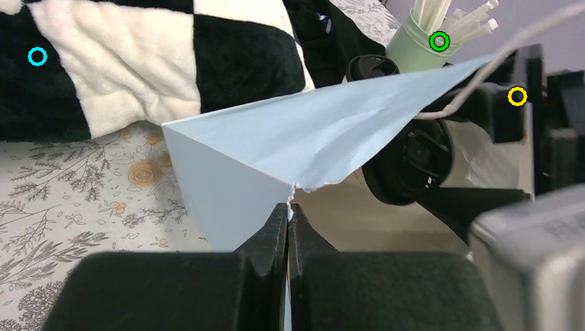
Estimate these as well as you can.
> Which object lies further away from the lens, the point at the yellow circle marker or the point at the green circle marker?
the point at the green circle marker
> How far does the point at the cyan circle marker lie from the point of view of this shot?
about 10.3 inches
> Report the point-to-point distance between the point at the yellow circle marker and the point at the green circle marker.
about 17.1 inches
